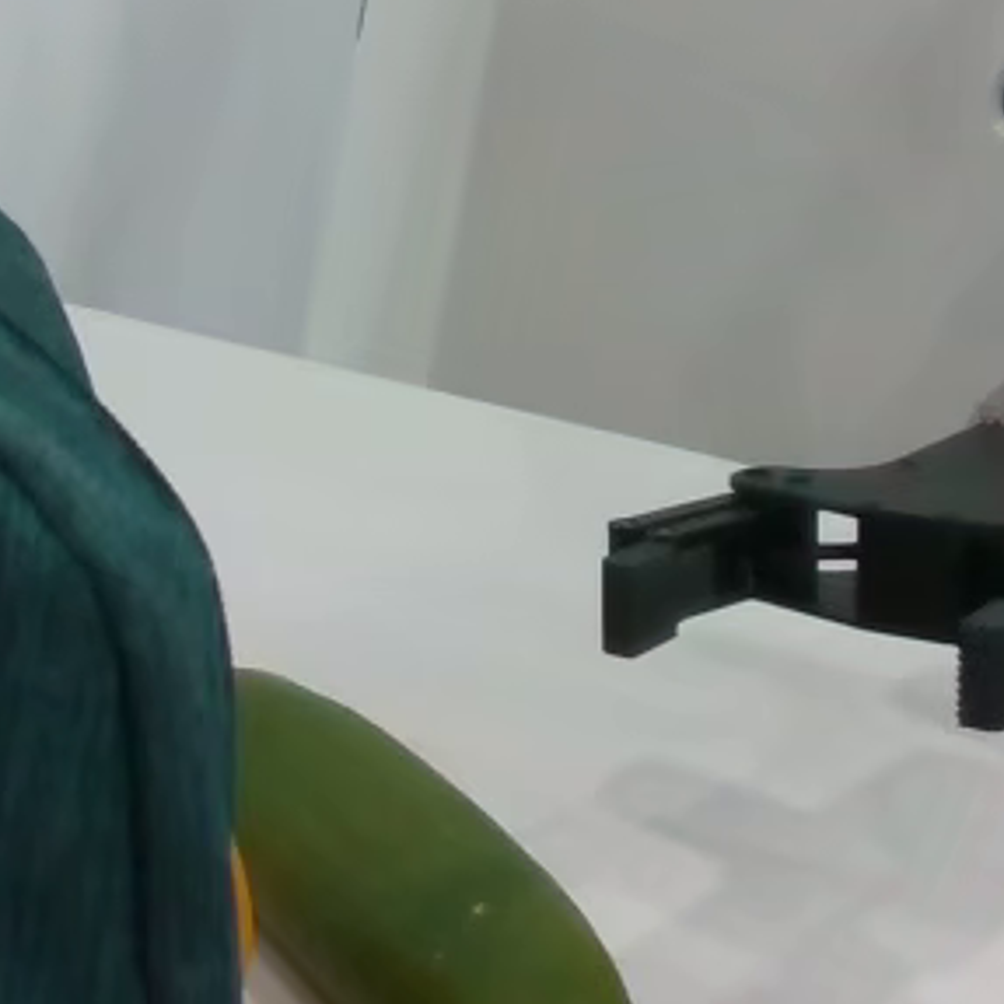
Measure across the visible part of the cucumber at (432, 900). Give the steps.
Physical size: about 4.8 cm
Edge pixels: (323, 1000), (504, 835)
Size in the image = sqrt((504 - 323)^2 + (1000 - 835)^2) = 245 px
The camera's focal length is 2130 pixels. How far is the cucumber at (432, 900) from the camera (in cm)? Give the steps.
Depth = focal length * physical size / size in the image = 2130 * 4.8 / 245 = 41.7 cm
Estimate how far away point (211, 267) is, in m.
1.262
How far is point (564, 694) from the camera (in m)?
0.622
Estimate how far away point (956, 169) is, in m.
1.601
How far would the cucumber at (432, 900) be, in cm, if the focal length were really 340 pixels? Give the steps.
Depth = focal length * physical size / size in the image = 340 * 4.8 / 245 = 6.7 cm
